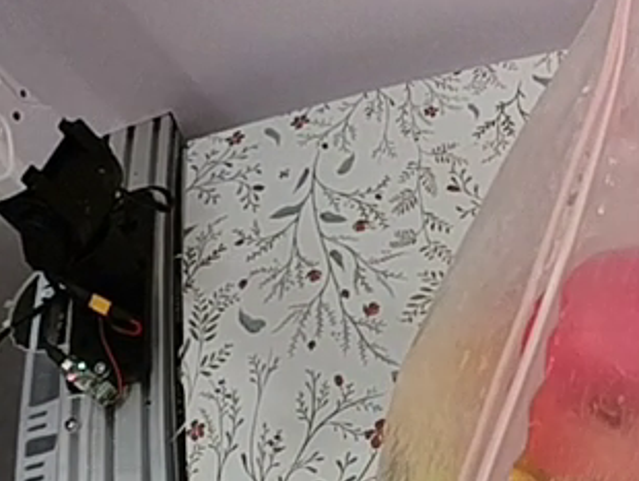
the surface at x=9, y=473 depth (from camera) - 48.0 cm
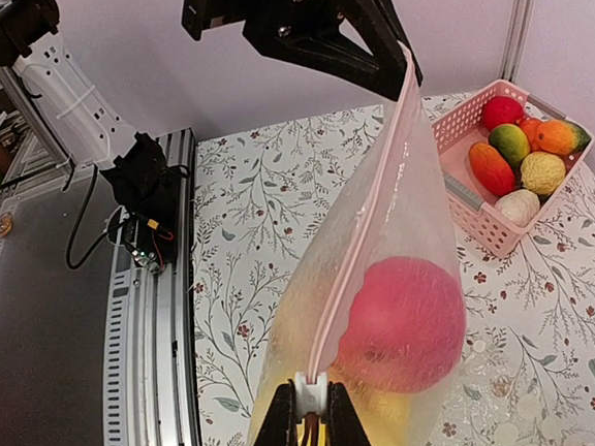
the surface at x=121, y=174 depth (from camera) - 42.3 cm
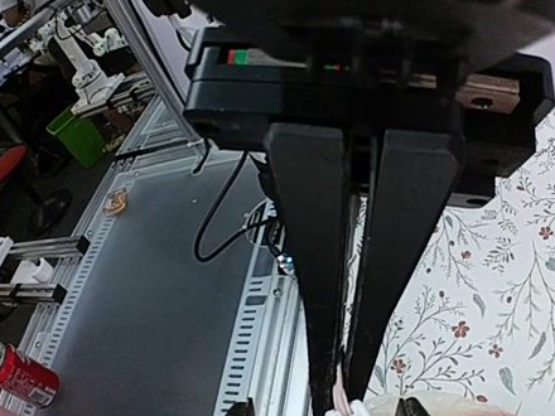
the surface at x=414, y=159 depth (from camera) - 9.3 cm
